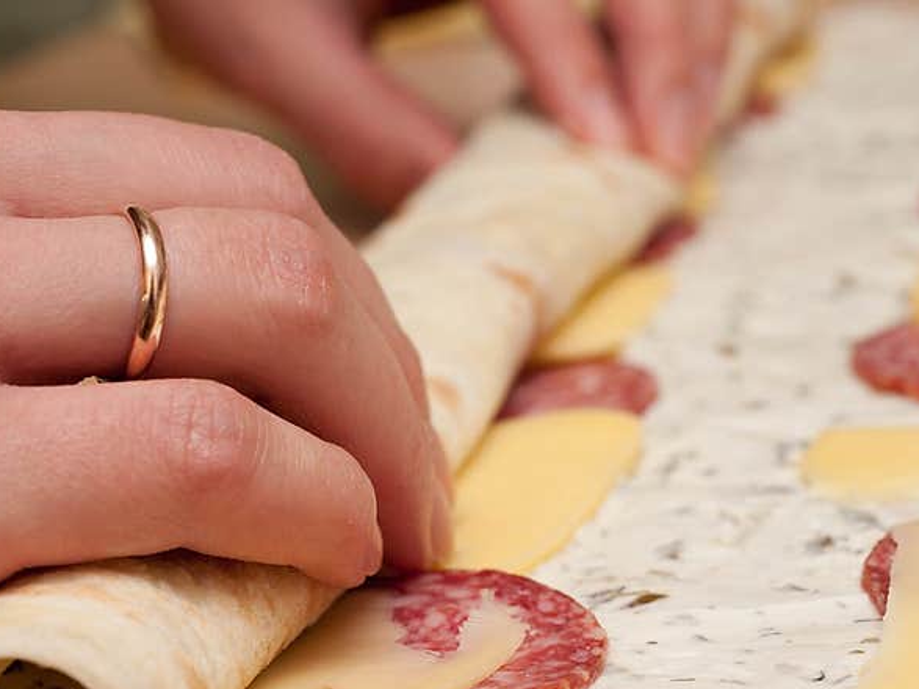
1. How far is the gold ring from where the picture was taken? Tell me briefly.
0.325 metres or so.
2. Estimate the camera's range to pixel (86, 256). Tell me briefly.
Close to 0.324 metres.
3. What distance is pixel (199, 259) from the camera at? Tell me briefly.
0.328 metres from the camera.
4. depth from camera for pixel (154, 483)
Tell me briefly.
Roughly 0.318 metres.
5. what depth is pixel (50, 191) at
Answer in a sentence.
Its depth is about 0.336 metres.
